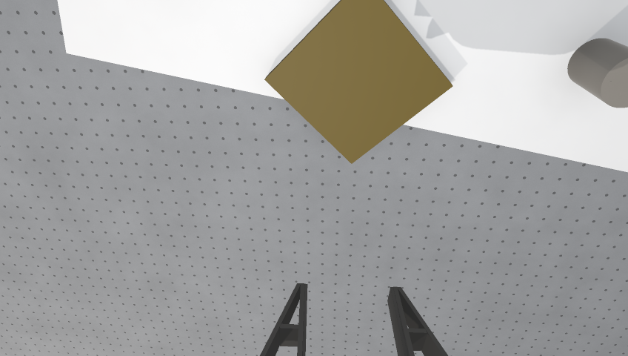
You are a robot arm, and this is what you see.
By how much should the gripper move forward to bring its tips level with the tile? 20.3 centimeters.
Would moving the gripper 9 centimeters in its pointing direction leave it still before the cylinder? Yes.
tcp to point column 622, row 179 along the approach axis, how far 19.4 centimeters.
For alignment with the tile, is a rightward move of the end effector required? Yes.
Left/right offset of the cylinder with respect to the end effector? 17.9 centimeters right.
Fingertips to point column 495, row 70: how far? 24.3 centimeters.
How far must the fingertips go to be at point column 366, row 249? 27.9 centimeters.
